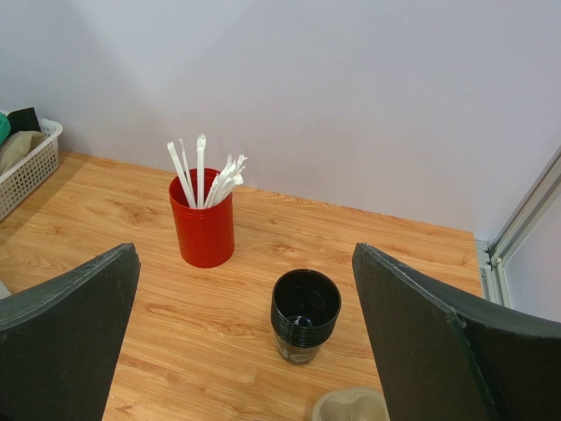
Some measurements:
Q1. the depth at pixel (x=553, y=282), in mm? Answer in JSON.
A1. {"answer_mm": 638}

Q2. Please tell me whether pixel (x=540, y=356) or pixel (x=442, y=253) is farther from the camera. Answer in JSON.
A2. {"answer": "pixel (x=442, y=253)"}

Q3. Depth of pixel (x=357, y=82) from the viewer, in mm? Answer in JSON.
A3. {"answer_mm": 639}

Q4. Looking at this photo, what's the depth of pixel (x=482, y=317), in mm? Answer in JSON.
A4. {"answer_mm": 80}

